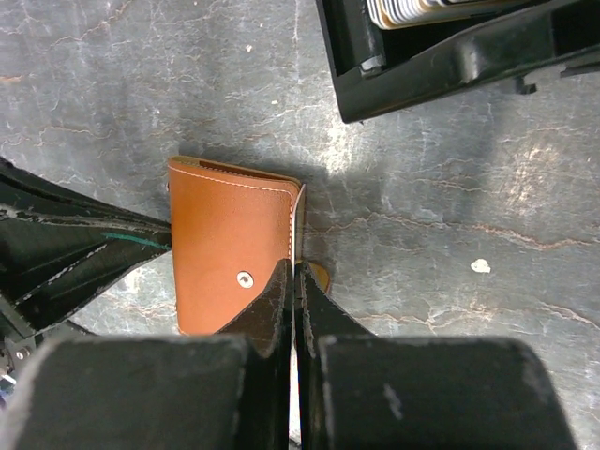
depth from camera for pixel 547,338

Around 14.8 centimetres.

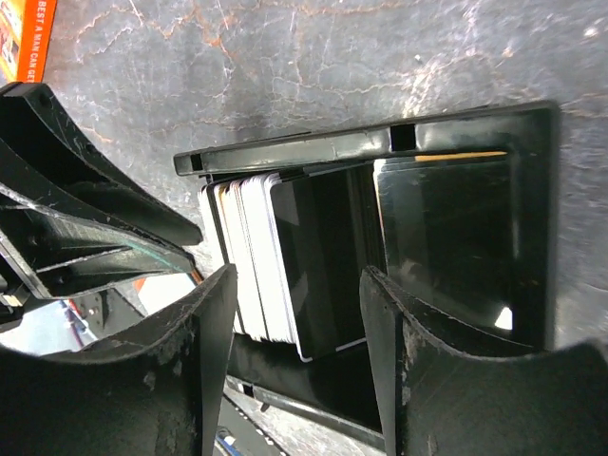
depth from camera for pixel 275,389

Around 17.1 centimetres.

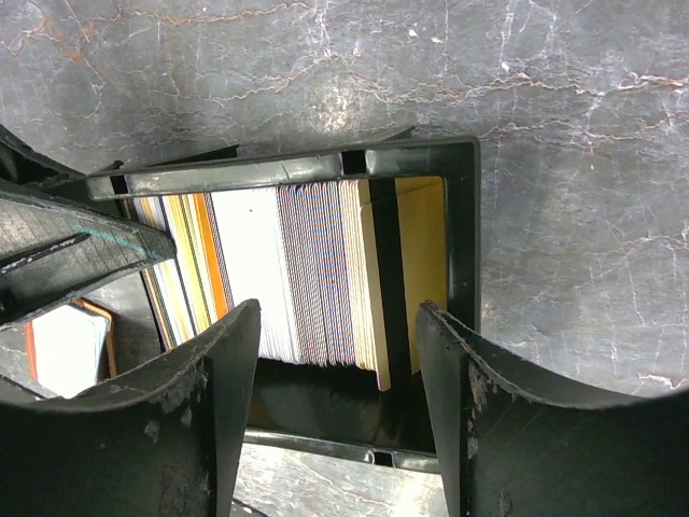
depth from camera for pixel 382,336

Around 17.4 centimetres.

